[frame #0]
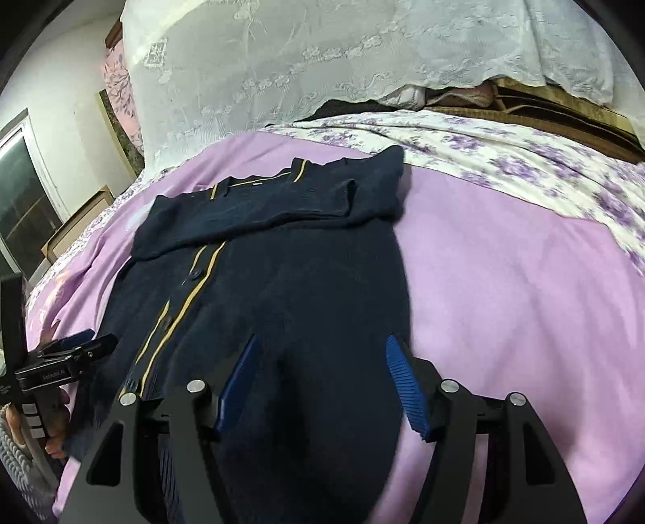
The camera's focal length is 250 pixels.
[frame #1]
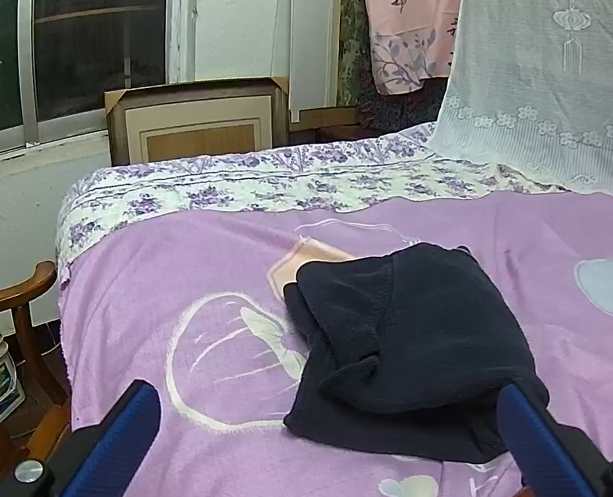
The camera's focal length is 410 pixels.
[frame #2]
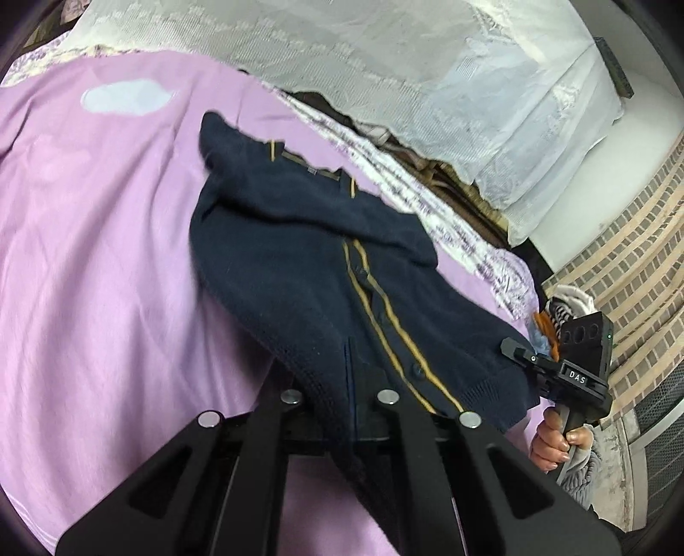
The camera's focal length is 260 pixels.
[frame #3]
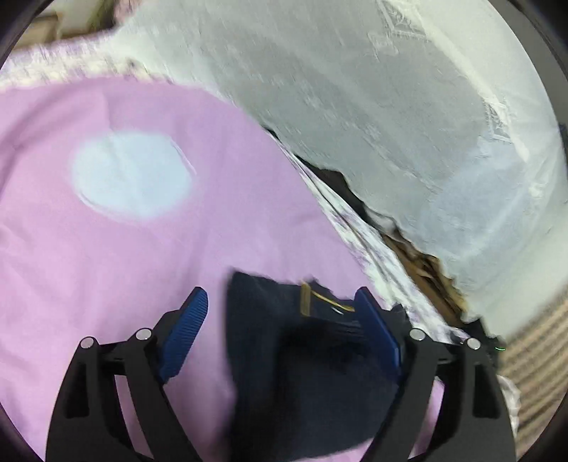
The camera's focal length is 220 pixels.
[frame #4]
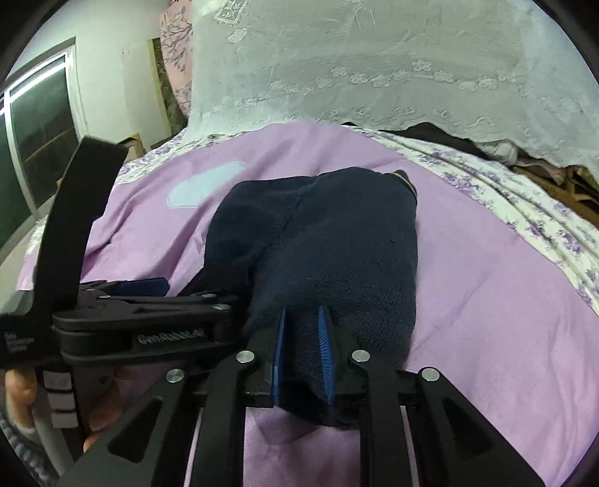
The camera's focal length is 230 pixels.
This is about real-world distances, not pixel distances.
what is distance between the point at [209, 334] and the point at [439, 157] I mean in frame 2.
about 81.0 centimetres
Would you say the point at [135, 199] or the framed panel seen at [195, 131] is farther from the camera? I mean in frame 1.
the framed panel seen at [195, 131]
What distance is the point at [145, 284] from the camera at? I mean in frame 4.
about 16.0 centimetres
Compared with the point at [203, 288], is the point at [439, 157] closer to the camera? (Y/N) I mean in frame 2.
N
